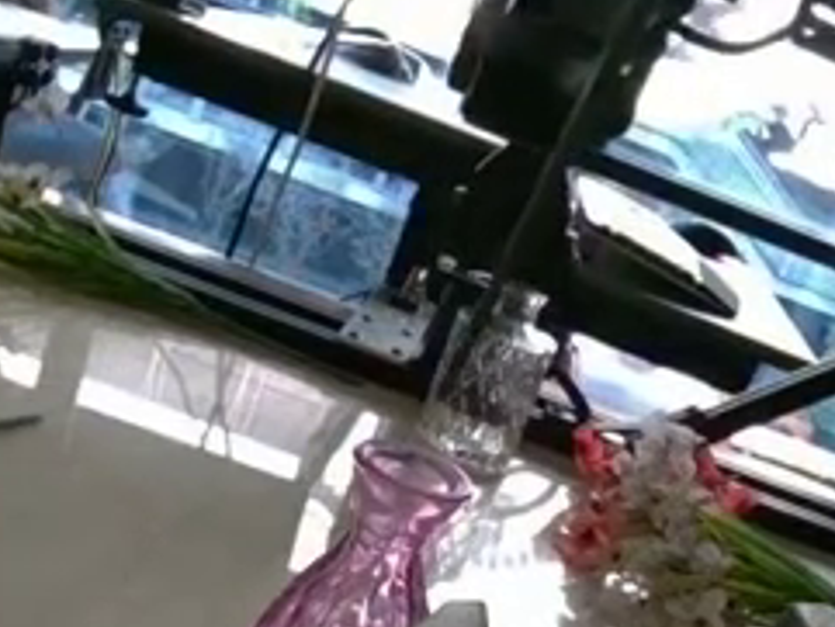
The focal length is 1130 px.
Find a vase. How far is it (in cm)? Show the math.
Pixel: (497, 355)
Edges: (445, 360), (535, 396)
Size in pixels = sqrt((535 - 445)^2 + (396 - 360)^2) = 97 px
Physical size ≈ 6.3 cm
Depth = focal length * physical size / size in pixels = 1130 * 6.3 / 97 = 73.4 cm
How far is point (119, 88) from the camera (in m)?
1.146
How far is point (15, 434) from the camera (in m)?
0.510
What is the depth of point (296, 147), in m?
1.128
